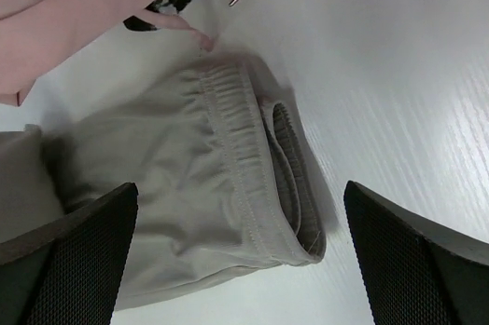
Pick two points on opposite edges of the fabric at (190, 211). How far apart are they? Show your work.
True size: about 18.6 cm
Edges: (154, 85), (212, 285)
Apparent size = sqrt((212 - 154)^2 + (285 - 85)^2) = 208 px
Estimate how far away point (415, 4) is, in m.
0.217
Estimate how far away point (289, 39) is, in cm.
25.4
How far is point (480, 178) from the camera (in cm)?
22.4
